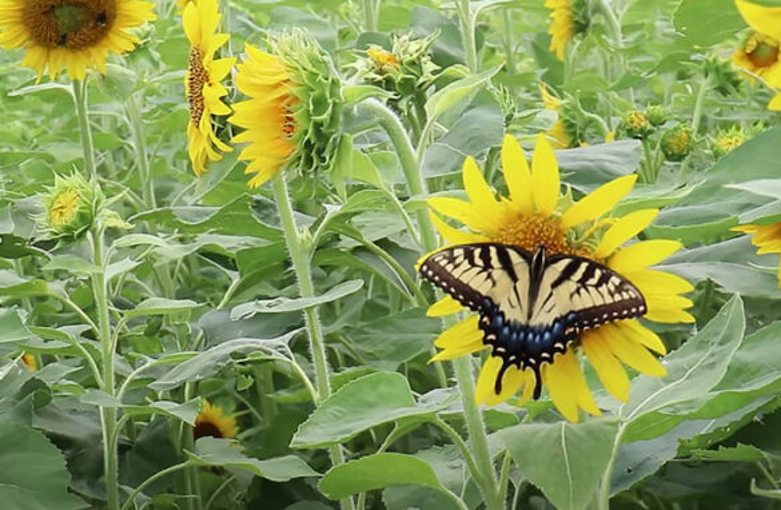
| the large green leaf at pixel (361,410) vs the sunflower center disc at pixel (195,84) closest | The large green leaf |
| deeper object, point (244,218) vs point (513,208) | Point (244,218) |
| depth to the sunflower at pixel (562,236) | 853 millimetres |
| point (270,71) observed depth | 914 millimetres |
